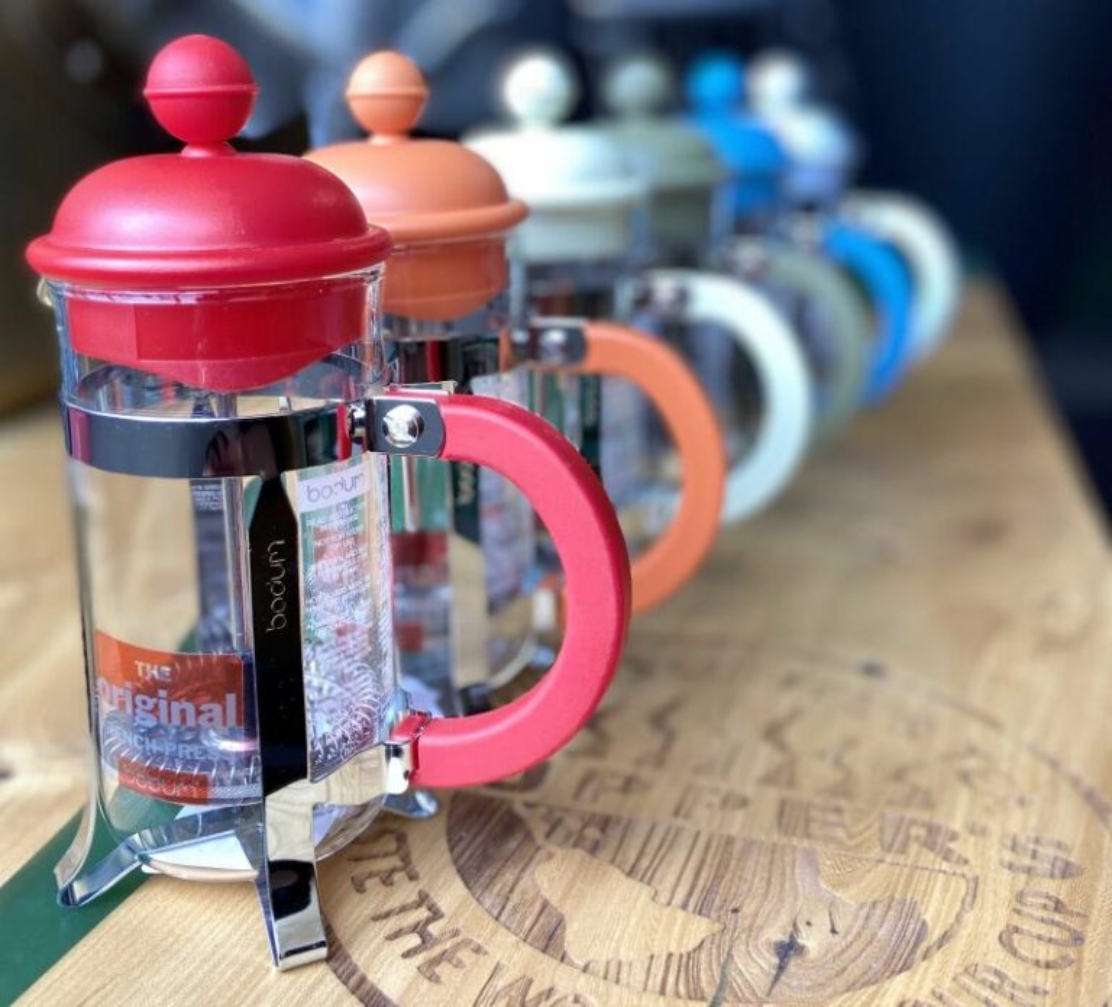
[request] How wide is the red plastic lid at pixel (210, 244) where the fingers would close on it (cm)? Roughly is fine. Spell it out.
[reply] Seven centimetres.
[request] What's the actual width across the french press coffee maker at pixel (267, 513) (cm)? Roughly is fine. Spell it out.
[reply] Twelve centimetres.
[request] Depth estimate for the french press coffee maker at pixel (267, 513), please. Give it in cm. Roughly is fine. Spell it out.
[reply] Forty-six centimetres.
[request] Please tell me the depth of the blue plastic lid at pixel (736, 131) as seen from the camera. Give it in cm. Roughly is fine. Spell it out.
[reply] Eighty-one centimetres.
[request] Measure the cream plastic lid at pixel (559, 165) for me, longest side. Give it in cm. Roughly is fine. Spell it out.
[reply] Seven centimetres.
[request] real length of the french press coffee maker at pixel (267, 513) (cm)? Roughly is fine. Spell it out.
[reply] Twenty-one centimetres.
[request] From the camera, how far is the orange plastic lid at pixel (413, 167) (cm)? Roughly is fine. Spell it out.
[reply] Fifty-one centimetres.
